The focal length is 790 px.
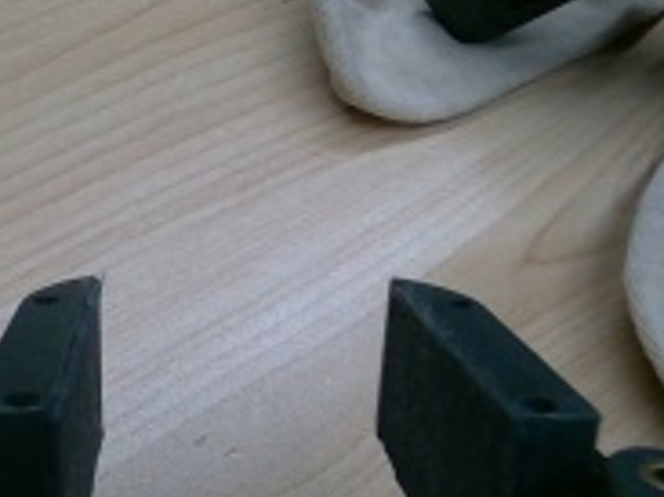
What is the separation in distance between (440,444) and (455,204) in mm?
115

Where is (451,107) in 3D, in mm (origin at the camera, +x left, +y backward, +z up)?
(-30, -220, 37)

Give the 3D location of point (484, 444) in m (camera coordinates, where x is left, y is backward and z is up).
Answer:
(-0.015, -0.082, -0.020)

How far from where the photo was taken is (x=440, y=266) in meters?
0.189

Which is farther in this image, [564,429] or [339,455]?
[339,455]

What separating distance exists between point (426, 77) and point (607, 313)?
7.7 centimetres

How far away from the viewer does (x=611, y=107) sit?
0.234 meters

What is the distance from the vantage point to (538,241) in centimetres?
19.9

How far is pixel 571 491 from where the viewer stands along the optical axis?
78 millimetres

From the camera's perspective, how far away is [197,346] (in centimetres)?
16.2

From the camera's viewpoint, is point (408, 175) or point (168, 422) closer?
point (168, 422)

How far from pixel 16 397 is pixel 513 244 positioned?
0.146 metres

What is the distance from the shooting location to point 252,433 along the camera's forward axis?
15.3 centimetres

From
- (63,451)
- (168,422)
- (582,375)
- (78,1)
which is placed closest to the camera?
(63,451)

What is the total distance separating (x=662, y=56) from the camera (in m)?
0.253

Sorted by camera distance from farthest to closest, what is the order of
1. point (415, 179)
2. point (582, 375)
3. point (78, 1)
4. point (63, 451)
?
point (78, 1) > point (415, 179) > point (582, 375) > point (63, 451)

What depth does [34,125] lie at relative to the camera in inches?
7.57

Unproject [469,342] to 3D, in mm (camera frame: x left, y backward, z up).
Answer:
(-15, -91, -11)

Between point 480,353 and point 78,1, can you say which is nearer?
point 480,353

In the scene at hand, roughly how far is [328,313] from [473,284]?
0.035m

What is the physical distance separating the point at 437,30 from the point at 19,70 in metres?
0.116

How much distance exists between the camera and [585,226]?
20.5cm

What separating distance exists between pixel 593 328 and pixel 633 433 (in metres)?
0.025
